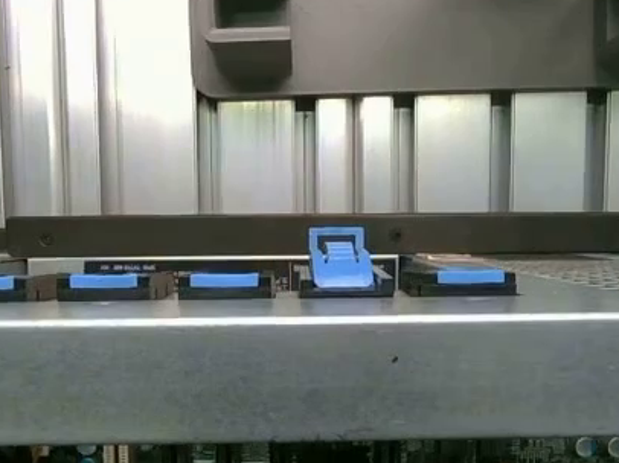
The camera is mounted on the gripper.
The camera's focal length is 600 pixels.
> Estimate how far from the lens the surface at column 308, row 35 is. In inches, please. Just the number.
9.6
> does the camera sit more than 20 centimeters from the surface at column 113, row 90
Yes.
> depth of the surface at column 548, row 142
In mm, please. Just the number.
252
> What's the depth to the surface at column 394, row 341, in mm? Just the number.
78
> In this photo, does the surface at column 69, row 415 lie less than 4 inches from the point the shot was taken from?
Yes.
